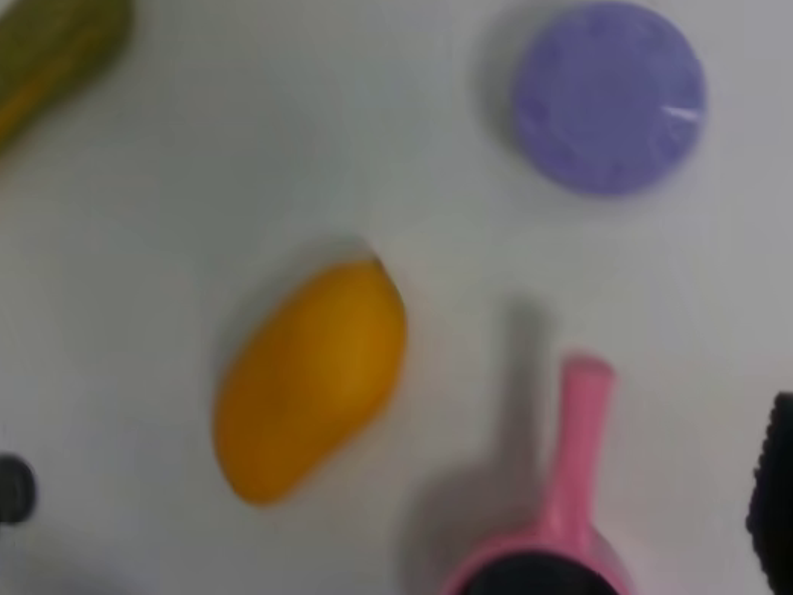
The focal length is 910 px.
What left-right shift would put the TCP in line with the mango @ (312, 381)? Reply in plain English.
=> The arm's lateral step to align the jaws with the mango @ (312, 381) is 0.020 meters left.
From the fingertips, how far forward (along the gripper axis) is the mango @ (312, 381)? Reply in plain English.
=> The axial distance from the jaws to the mango @ (312, 381) is 0.242 meters.
